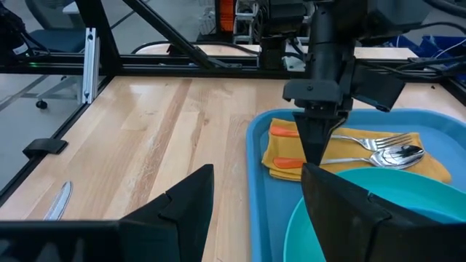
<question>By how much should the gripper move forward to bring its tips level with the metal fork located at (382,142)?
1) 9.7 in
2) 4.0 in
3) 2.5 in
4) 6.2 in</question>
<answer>1) 9.7 in</answer>
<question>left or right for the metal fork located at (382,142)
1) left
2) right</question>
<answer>2) right</answer>
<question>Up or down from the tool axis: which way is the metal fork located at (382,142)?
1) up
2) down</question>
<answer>2) down</answer>
